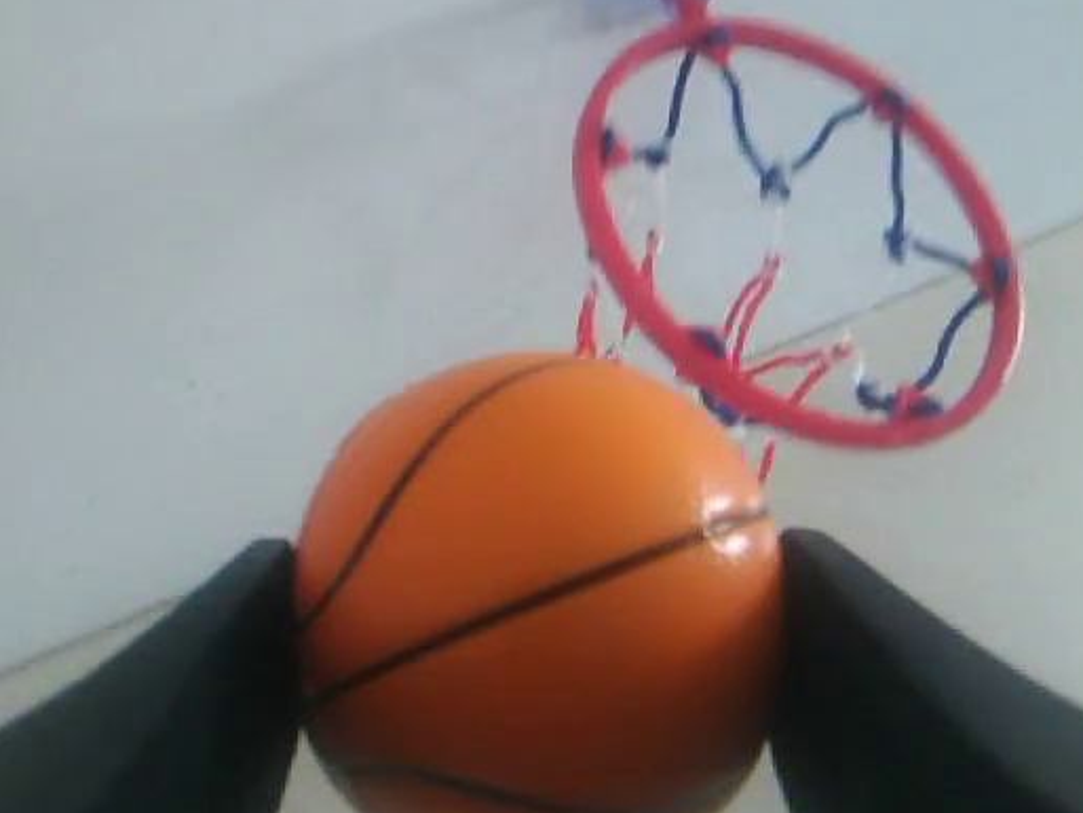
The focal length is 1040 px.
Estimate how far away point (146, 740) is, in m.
0.074
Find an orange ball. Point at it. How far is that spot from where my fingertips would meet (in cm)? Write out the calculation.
Where the fingertips would meet: pixel (548, 656), depth ~ 12.0 cm
Orange ball: pixel (541, 579), depth ~ 9.8 cm
Ahead = object depth - fingertip depth = 9.8 - 12.0 = -2.2 cm
Right of the fingertips ~ -0.1 cm
Down from the fingertips ~ -1.3 cm
Distance = sqrt(ahead**2 + right**2 + down**2) = sqrt((-2.2)**2 + (-0.1)**2 + (-1.3)**2) = 2.6 cm
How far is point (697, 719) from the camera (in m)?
0.102
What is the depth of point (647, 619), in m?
0.098
